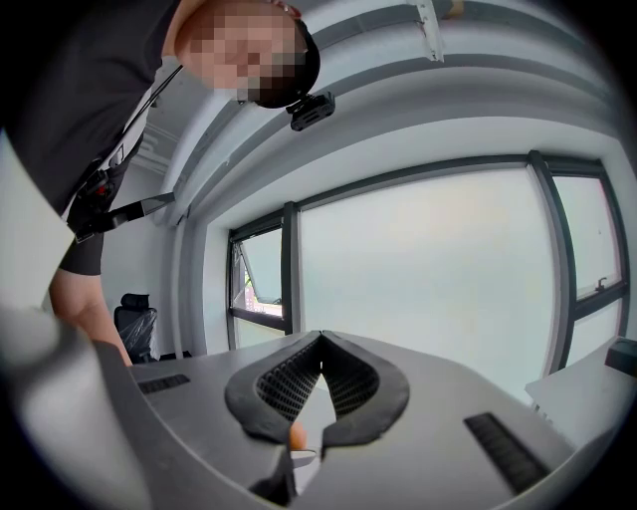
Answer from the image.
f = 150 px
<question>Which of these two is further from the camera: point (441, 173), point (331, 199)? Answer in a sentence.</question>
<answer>Point (331, 199), it's more distant.</answer>
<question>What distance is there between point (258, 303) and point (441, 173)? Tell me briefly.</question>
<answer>1.86 m or so.</answer>
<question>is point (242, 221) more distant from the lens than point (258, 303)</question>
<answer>no</answer>
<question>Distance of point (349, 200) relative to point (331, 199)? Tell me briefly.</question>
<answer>About 0.12 m, straight-line.</answer>
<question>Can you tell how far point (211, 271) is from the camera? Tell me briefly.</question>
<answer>Around 1.28 m.</answer>
